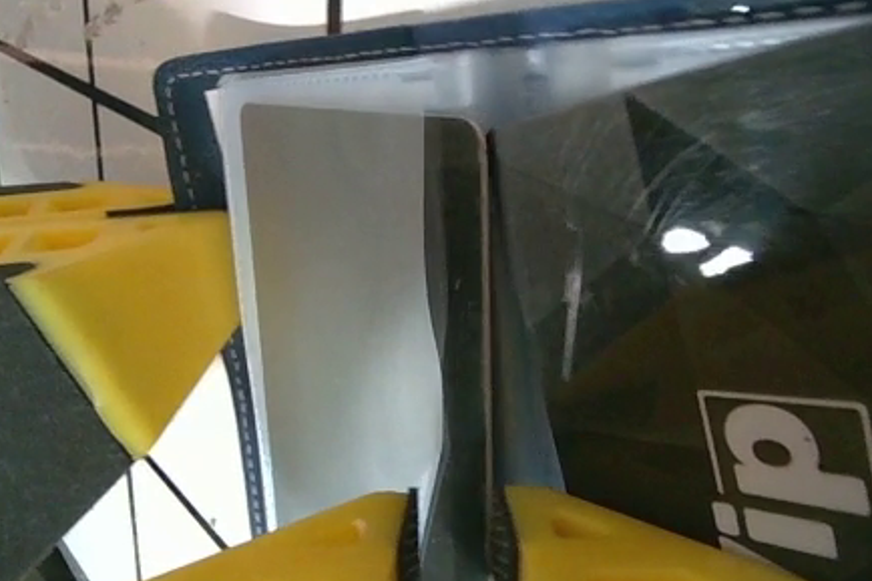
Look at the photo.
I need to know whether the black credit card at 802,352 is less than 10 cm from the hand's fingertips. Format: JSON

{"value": true}

